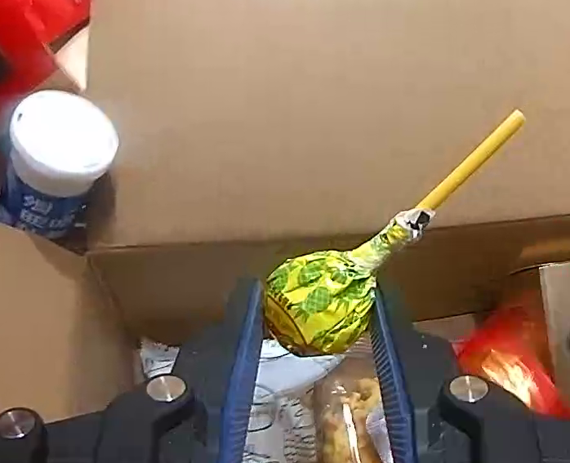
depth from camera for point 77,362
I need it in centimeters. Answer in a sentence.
Point 77,362 appears at a camera distance of 14 centimeters.
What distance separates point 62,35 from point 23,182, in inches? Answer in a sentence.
The actual distance between point 62,35 and point 23,182 is close to 5 inches.
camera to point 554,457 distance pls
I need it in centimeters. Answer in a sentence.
The z-distance from the camera to point 554,457 is 7 centimeters.
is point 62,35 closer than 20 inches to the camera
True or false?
true
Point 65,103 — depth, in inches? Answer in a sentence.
Relative to the camera, point 65,103 sits at a depth of 5 inches.
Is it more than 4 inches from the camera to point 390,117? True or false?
true
